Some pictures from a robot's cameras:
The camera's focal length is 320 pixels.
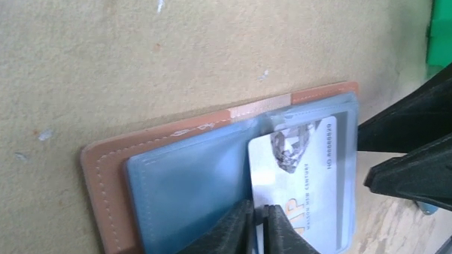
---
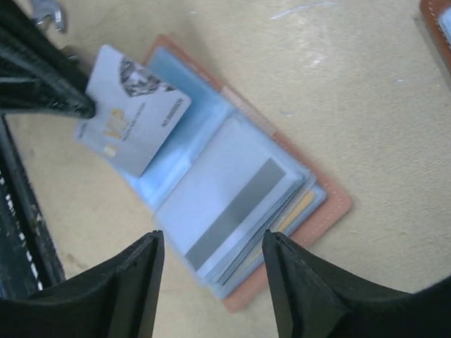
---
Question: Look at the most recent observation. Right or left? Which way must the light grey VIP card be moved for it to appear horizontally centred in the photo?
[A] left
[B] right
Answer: [B] right

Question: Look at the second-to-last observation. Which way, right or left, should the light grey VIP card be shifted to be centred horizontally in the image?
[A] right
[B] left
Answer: [B] left

